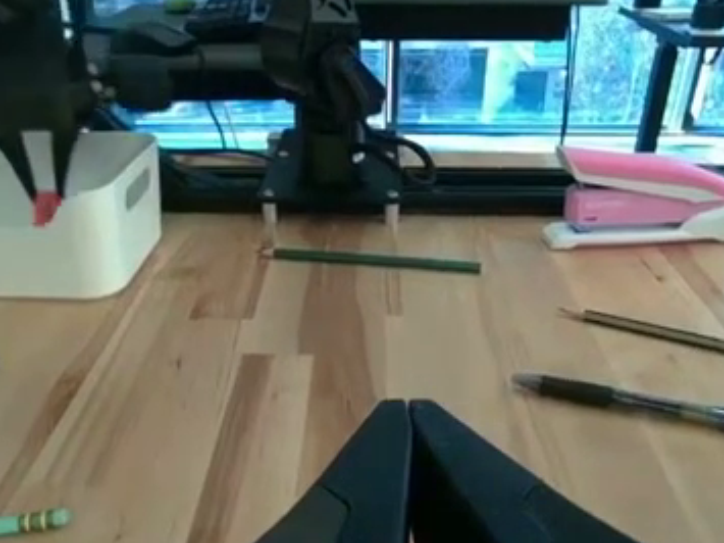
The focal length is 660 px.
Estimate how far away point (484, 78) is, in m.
3.230
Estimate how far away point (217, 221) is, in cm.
58.5
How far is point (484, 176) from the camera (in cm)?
62.7
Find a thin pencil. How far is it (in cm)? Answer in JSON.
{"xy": [41, 519], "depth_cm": 29.1}
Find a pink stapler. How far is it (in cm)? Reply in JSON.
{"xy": [645, 199], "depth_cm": 52.0}
